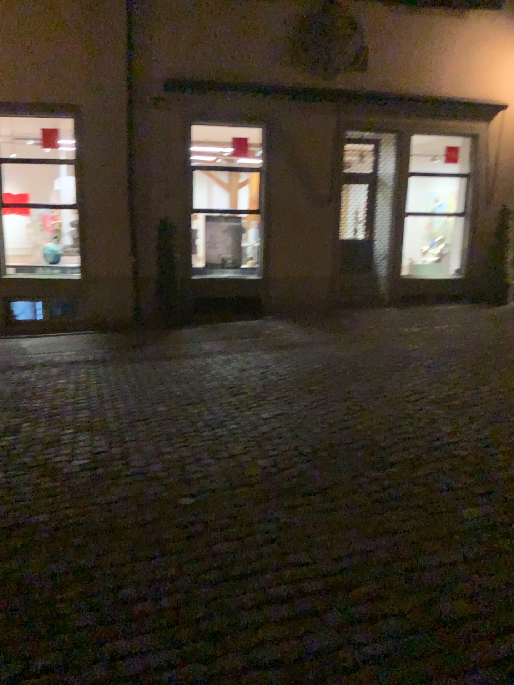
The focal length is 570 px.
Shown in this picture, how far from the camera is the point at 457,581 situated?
260cm

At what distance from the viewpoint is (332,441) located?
4559 mm

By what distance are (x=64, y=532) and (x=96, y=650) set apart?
1112 mm

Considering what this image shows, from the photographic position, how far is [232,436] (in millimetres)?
4727

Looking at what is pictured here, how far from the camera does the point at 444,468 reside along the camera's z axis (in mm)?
3912

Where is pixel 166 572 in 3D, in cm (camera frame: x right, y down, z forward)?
(-44, 116, 277)

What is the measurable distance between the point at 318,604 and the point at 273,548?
1.65 ft

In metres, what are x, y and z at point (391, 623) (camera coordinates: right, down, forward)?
(0.55, 1.18, 2.33)

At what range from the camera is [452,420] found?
494 centimetres

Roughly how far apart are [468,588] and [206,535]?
4.42 feet

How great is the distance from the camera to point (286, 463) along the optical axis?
4.12 m

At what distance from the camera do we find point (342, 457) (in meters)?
4.20

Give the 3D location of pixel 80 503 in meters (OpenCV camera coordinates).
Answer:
(-1.11, 1.06, 3.59)

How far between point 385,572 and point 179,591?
971 mm

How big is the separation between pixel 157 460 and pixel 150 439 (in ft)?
1.62

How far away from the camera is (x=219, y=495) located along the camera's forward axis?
11.8ft

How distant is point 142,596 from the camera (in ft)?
8.46
